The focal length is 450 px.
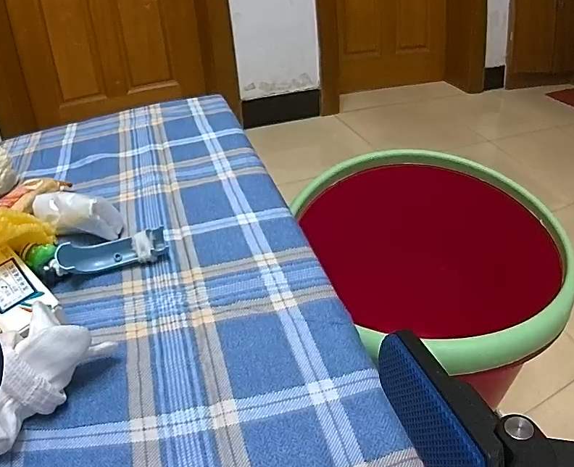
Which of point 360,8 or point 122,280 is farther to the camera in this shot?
point 360,8

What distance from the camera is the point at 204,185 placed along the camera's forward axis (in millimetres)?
358

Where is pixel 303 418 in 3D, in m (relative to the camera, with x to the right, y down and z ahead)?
(0.010, 0.084, 0.193)

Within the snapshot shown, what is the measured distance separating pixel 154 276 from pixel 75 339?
0.303 feet

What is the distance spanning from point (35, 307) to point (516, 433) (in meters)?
0.220

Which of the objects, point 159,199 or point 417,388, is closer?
point 417,388

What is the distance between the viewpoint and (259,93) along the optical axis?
69.47 inches

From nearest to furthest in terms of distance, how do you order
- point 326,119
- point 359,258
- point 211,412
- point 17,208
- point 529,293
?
point 211,412 → point 17,208 → point 529,293 → point 359,258 → point 326,119

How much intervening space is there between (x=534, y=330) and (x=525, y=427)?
192 mm

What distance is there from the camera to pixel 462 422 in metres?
0.076

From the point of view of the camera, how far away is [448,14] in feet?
6.760

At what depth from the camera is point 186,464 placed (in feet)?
0.567

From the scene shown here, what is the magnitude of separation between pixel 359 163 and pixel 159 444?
0.998 ft

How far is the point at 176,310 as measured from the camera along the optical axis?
0.249 meters

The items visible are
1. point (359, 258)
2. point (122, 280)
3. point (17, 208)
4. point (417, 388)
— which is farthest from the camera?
point (359, 258)

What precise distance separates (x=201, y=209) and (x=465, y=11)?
219.0cm

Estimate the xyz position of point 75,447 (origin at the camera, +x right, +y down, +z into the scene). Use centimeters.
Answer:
(-9.3, 10.2, 17.5)

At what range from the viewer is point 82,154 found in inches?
16.62

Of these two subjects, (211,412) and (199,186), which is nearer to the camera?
(211,412)

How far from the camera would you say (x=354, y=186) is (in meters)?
0.415

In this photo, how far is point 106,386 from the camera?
205 mm

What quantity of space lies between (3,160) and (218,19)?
138.7cm

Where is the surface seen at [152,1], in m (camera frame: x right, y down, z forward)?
(-0.515, -0.943, 1.588)
